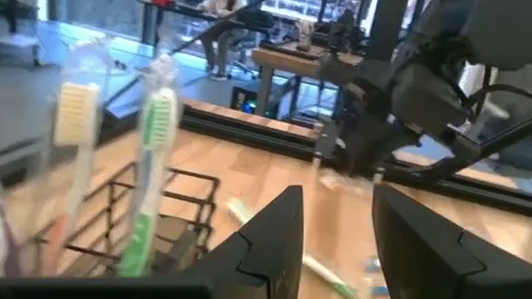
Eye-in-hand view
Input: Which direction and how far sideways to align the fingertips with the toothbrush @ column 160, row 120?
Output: About 8.2 centimeters to the left, I think.
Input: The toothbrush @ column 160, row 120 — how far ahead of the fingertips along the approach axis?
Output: I'd say 7.2 centimeters.
